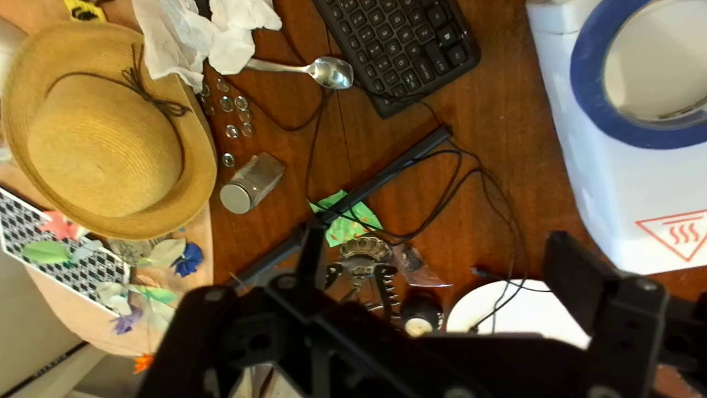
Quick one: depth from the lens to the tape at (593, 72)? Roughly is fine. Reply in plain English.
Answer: The tape at (593, 72) has a depth from the camera of 10in.
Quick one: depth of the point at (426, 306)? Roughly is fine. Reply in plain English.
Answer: The point at (426, 306) has a depth from the camera of 24in.
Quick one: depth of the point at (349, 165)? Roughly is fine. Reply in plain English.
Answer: The point at (349, 165) has a depth from the camera of 22in.
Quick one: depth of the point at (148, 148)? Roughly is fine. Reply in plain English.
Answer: The point at (148, 148) has a depth from the camera of 21in.
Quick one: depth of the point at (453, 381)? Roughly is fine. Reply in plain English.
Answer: The point at (453, 381) has a depth from the camera of 3in.
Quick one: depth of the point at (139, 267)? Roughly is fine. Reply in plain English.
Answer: The point at (139, 267) has a depth from the camera of 29in.
